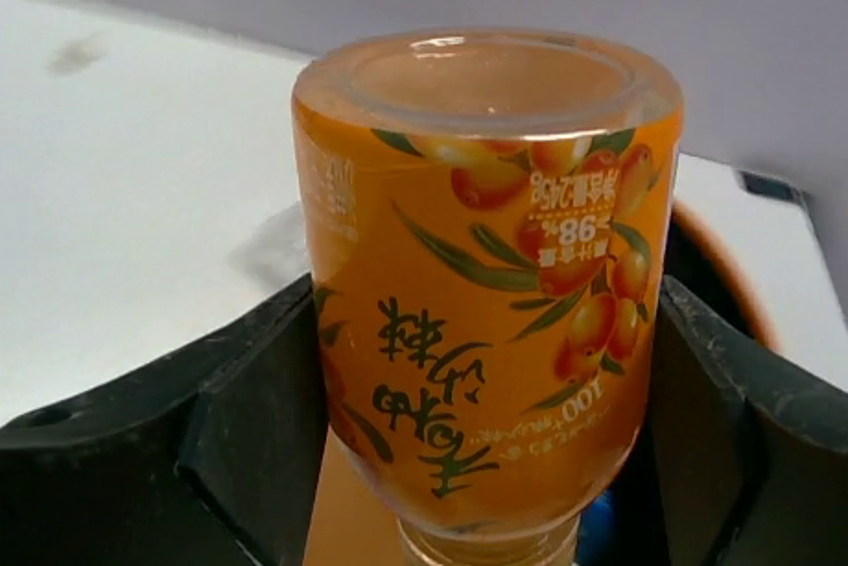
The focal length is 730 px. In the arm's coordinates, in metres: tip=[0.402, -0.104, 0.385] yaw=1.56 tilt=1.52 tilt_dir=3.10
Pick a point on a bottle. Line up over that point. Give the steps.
Bottle: pixel (489, 168)
Spot straight below the gripper: (160, 561)
Error right in the image: about -0.031 m (measured parallel to the ground, though from here the point appears right of the landing spot)
Error up in the image: about -0.017 m (measured parallel to the ground, though from here the point appears above the landing spot)
Image right, in the arm's axes = (cos(yaw), sin(yaw)) = (cos(1.56), sin(1.56)) = (0.011, 1.000)
Image up, in the arm's axes = (-sin(yaw), cos(yaw)) = (-1.000, 0.011)
Move = error right * image right + error up * image up = -0.031 * (0.011, 1.000) + (-0.017) * (-1.000, 0.011) = (0.017, -0.031) m
Target = tip + move = (0.402, -0.104) + (0.017, -0.031) = (0.419, -0.135) m
Distance to move = sqrt(0.017^2 + (-0.031)^2) = 0.035 m
Lined up before the move (within 0.02 m)? 0.035 >= 0.02, so no
